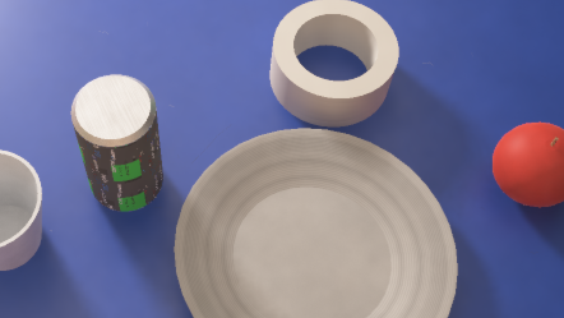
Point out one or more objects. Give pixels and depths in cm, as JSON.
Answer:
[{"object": "plate", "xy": [315, 259], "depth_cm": 68.9}, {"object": "can", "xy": [119, 141], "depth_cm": 59.6}]

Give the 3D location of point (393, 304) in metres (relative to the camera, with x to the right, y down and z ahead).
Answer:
(0.088, 0.117, 0.673)

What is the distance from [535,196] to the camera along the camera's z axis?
0.69m

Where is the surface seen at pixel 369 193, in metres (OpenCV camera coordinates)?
(0.074, 0.030, 0.719)

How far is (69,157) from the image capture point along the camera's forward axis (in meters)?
0.72

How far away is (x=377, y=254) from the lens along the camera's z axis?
69.7cm

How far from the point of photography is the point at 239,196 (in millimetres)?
707

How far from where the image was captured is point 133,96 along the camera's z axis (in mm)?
615

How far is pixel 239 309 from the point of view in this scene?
2.159ft

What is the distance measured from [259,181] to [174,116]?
107mm

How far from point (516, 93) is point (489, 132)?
53 millimetres

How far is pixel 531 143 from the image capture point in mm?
691

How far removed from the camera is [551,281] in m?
0.70

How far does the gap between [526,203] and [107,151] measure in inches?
13.86
